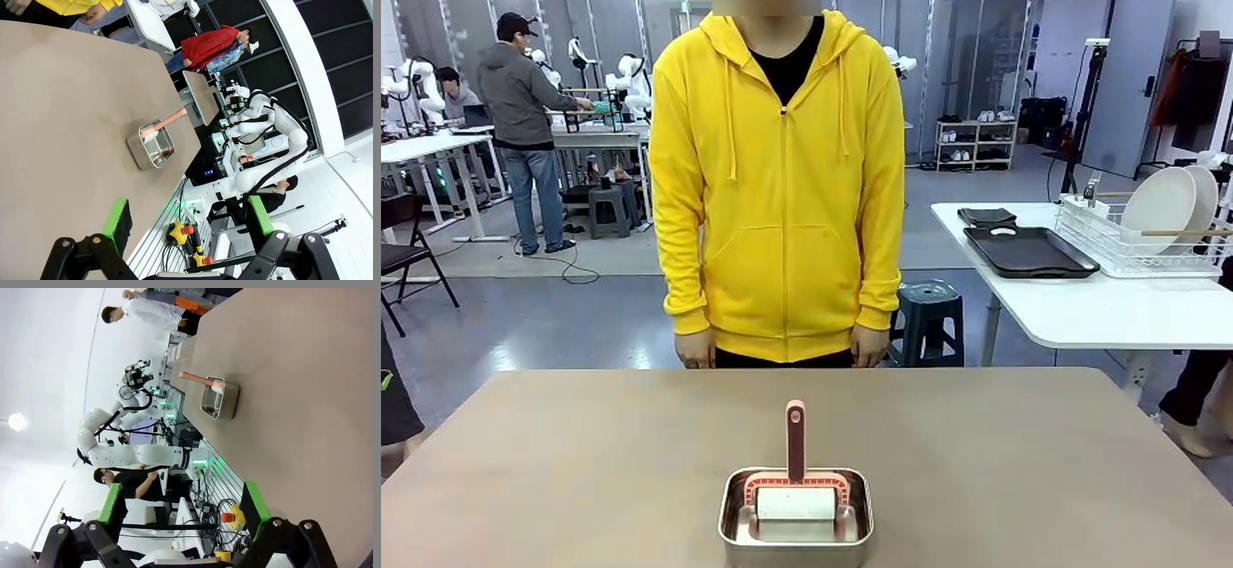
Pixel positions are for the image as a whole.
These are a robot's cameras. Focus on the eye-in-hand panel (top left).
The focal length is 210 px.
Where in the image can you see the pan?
(152, 144)

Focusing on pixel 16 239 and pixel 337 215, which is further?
pixel 337 215

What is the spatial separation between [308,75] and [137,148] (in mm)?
4486

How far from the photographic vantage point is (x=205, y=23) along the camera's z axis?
397.1cm

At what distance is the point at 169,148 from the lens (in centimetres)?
71.9

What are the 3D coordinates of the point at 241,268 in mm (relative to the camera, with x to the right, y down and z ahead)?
(437, 986, 1428)

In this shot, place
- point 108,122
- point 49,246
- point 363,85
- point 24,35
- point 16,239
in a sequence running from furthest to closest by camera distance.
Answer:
point 363,85, point 108,122, point 24,35, point 49,246, point 16,239

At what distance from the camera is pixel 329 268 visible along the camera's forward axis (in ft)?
0.229

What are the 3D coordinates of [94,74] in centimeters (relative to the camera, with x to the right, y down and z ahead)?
(-25.7, -19.3, 53.6)

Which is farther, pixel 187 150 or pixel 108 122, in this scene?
pixel 187 150

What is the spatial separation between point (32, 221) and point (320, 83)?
4925mm

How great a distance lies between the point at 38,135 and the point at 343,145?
5.460 metres

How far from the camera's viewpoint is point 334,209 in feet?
8.850

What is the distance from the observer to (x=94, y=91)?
1.685 feet

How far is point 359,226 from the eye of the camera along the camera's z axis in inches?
82.87

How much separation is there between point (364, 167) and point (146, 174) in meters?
4.283

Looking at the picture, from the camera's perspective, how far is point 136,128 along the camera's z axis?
2.148 feet

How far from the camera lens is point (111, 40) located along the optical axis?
0.685 m
